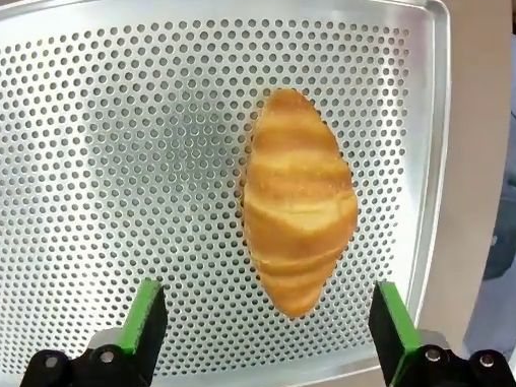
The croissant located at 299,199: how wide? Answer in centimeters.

6.6 cm.

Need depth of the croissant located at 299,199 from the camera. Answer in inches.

7.6 in.

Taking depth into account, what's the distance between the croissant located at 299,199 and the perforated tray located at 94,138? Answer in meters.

0.126 m.

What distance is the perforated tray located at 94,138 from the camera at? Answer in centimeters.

20.4 cm.

